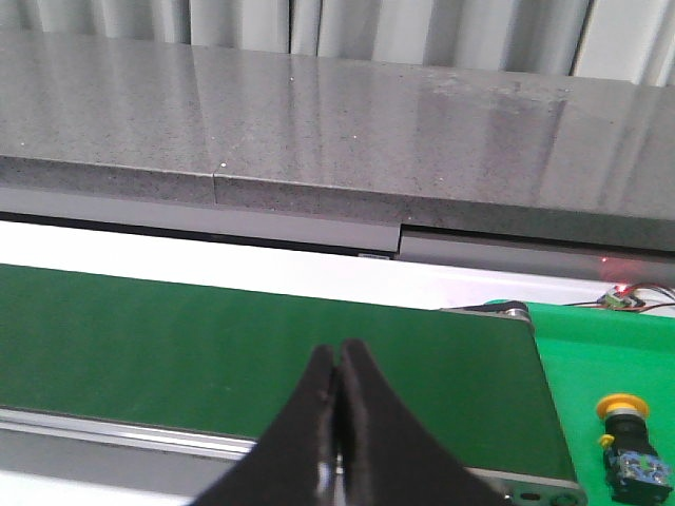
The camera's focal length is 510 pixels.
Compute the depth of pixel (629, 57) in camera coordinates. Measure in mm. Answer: Estimated at 994 mm.
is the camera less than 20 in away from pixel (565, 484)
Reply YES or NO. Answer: YES
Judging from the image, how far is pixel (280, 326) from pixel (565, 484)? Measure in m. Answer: About 0.225 m.
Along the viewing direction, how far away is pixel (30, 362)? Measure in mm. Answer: Around 375 mm.
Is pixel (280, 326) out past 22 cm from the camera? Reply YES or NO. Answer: YES
